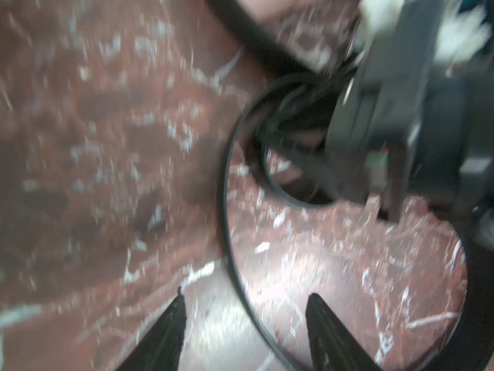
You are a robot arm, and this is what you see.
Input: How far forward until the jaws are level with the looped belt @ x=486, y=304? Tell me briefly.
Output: About 103 mm.
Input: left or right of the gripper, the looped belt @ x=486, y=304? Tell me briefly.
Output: Hmm, right.
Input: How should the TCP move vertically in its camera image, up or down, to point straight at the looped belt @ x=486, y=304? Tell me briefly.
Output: Down, toward the looped belt @ x=486, y=304.
